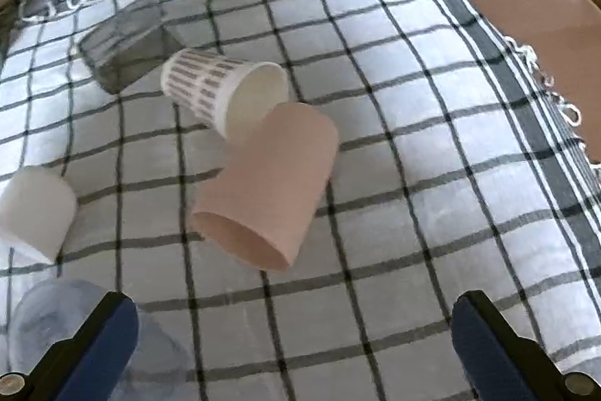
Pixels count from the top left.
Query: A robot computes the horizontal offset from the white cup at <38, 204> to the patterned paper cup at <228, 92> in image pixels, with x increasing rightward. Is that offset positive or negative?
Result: positive
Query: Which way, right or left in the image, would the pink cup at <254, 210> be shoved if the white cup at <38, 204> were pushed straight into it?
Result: right
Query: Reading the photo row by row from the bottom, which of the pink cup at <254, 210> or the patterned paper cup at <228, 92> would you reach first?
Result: the pink cup
